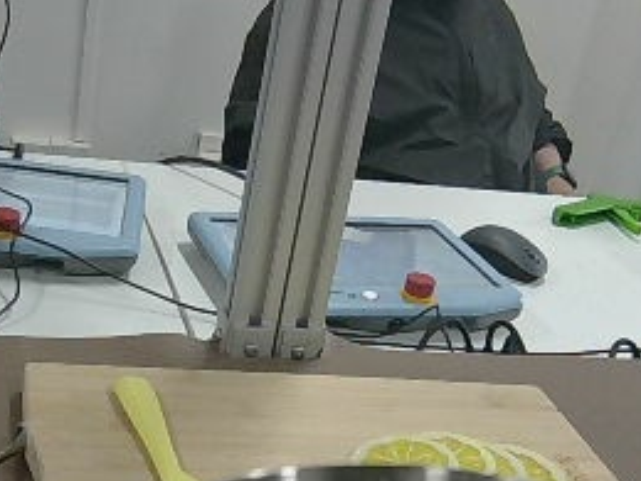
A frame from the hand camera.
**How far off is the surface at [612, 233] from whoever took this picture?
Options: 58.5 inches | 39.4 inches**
58.5 inches

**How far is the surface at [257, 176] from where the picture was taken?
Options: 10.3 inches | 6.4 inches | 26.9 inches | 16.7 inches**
26.9 inches

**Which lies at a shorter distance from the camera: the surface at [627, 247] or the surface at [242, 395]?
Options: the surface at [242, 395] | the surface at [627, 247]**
the surface at [242, 395]

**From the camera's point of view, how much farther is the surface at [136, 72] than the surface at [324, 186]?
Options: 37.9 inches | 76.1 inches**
76.1 inches

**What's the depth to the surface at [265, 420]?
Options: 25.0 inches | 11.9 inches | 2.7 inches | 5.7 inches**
25.0 inches

